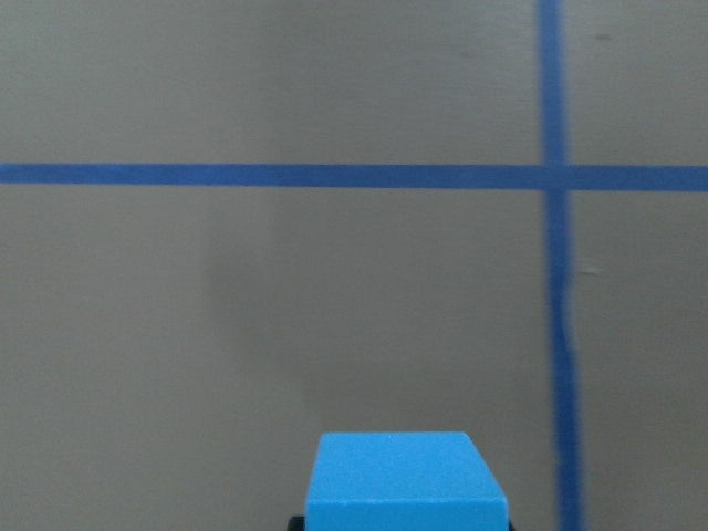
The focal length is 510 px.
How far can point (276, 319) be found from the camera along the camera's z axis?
230 millimetres

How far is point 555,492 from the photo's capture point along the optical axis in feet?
0.68

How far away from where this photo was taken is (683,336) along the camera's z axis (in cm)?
20.2

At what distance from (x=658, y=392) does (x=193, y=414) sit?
0.20 meters

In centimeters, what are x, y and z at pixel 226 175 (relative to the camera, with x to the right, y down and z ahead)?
(-5.9, -4.1, 23.5)

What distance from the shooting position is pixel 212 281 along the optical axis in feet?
0.77

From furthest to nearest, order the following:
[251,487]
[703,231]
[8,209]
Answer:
[8,209] → [251,487] → [703,231]

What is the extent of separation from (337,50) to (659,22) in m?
0.13

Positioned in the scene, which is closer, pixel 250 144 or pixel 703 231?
pixel 703 231

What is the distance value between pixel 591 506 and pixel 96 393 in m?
0.23

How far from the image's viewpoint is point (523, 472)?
211 millimetres

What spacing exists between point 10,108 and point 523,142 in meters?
0.25

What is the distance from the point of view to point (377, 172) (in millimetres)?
224

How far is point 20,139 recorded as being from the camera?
0.25 metres

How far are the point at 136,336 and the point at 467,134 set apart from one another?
0.18 metres

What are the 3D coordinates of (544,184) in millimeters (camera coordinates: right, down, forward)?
(79, -33, 212)

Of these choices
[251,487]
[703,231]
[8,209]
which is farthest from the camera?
[8,209]

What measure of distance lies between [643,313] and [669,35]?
113 mm

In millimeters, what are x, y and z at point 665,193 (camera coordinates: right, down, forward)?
(125, -28, 204)

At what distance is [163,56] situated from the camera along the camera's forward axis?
242mm

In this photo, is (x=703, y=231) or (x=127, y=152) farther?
(x=127, y=152)

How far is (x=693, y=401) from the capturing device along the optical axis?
201mm

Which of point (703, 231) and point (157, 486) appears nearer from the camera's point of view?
point (703, 231)
